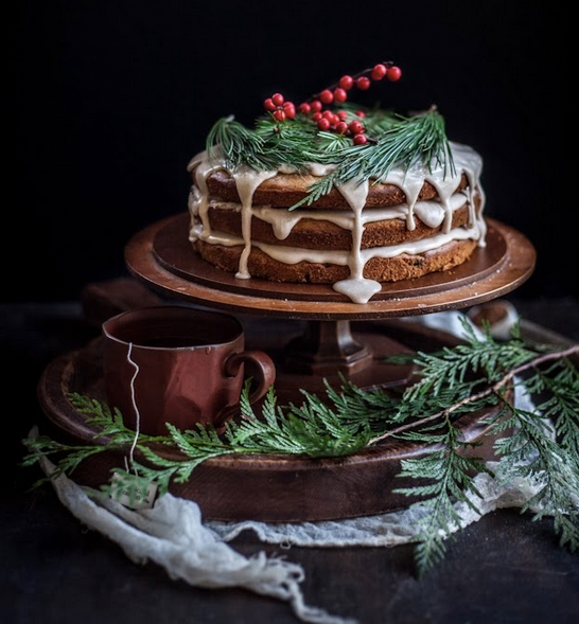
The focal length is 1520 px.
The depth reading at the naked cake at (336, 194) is 103.0 cm.
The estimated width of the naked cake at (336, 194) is 20.3 cm.
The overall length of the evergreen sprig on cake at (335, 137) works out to 16.9 cm.
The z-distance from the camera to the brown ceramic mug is 99.9 cm.
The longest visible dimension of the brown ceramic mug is 11.4 cm.
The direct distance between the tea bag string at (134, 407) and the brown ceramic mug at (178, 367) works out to 4.2 cm.
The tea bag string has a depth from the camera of 100.9 cm.
